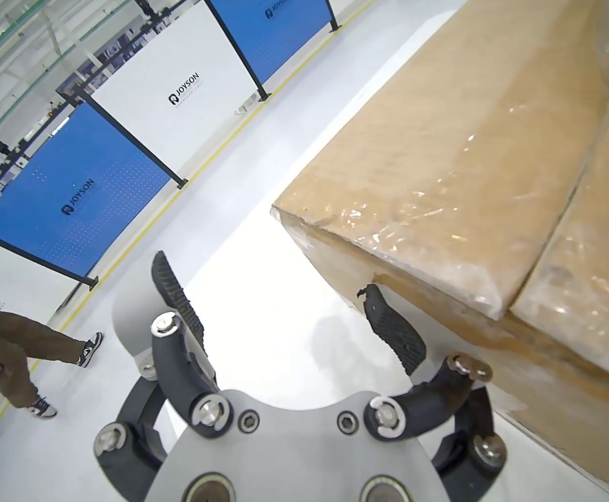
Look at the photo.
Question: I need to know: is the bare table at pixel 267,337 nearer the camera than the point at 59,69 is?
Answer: yes

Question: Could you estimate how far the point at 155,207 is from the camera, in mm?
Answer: 2502 mm

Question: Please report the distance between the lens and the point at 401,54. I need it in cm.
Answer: 53 cm

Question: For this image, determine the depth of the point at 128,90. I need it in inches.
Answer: 77 in

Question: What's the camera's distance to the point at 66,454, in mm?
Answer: 1182 mm

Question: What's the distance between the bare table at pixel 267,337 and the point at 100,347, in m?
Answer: 2.08 m

